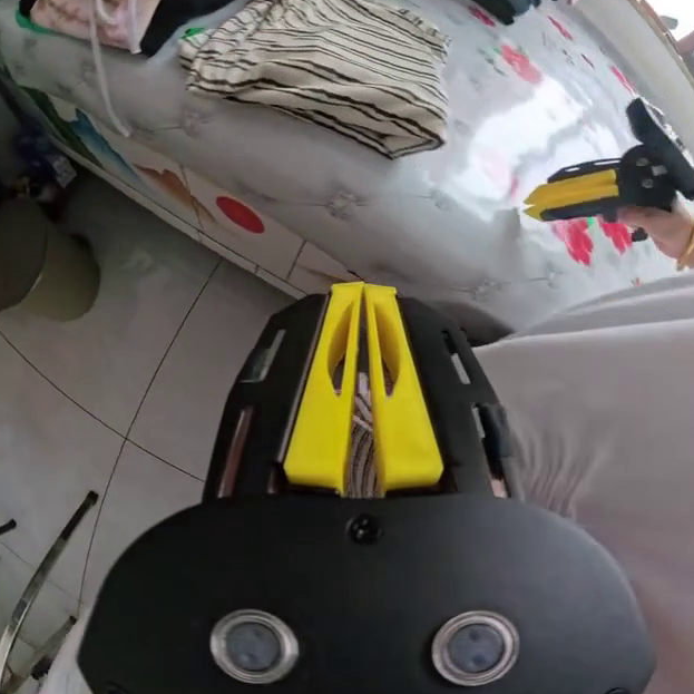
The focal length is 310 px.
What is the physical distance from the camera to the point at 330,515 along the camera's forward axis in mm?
56

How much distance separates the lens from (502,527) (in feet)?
0.166

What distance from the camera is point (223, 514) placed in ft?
0.183

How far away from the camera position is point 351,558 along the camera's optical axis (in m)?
0.050

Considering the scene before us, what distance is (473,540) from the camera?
50 mm

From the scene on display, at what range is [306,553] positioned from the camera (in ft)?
0.167

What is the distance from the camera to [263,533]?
0.053 metres

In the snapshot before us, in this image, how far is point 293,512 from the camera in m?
0.056

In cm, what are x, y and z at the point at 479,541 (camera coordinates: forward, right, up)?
(4.9, 2.3, -3.7)

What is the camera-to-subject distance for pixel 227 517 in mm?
55
